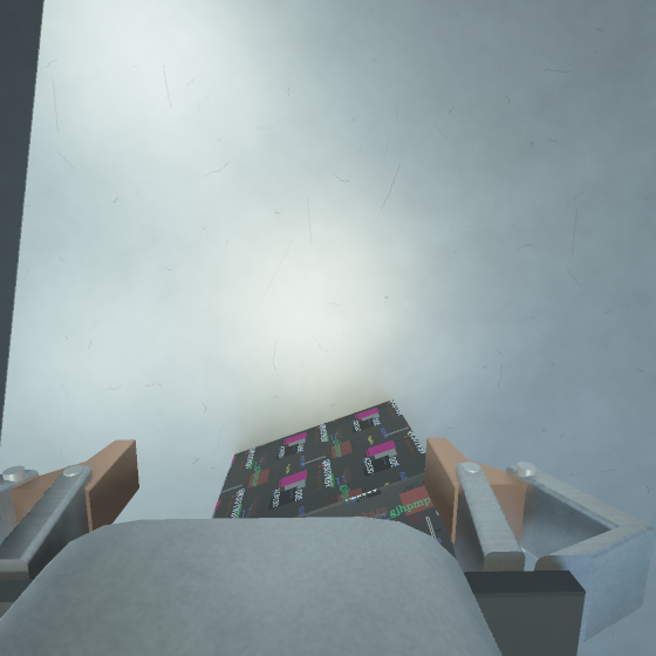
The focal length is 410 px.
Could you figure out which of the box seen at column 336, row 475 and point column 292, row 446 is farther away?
point column 292, row 446
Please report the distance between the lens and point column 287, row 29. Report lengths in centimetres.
24 cm
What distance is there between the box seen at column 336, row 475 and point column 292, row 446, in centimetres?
6 cm
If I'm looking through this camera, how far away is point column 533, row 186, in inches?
10 in
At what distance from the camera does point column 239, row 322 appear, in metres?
0.27 m
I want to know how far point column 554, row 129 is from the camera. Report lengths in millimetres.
255 mm
